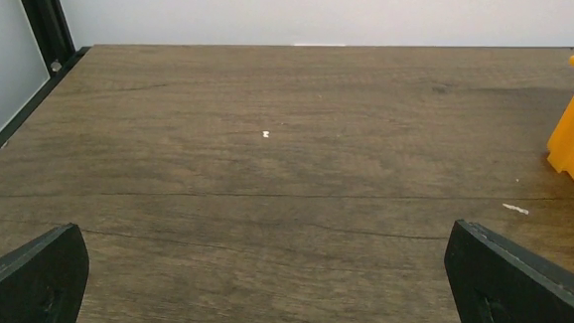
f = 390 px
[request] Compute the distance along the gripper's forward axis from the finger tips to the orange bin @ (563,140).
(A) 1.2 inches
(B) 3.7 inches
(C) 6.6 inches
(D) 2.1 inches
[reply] (C) 6.6 inches
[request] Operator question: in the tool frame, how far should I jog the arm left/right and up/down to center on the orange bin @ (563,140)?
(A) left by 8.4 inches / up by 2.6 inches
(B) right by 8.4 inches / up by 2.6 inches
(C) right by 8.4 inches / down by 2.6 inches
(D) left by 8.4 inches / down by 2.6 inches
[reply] (C) right by 8.4 inches / down by 2.6 inches
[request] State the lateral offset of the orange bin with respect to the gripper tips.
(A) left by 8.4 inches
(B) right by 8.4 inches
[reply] (B) right by 8.4 inches
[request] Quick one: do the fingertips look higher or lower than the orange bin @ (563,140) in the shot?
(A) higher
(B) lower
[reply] (B) lower
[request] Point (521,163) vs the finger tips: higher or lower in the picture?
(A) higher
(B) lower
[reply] (A) higher
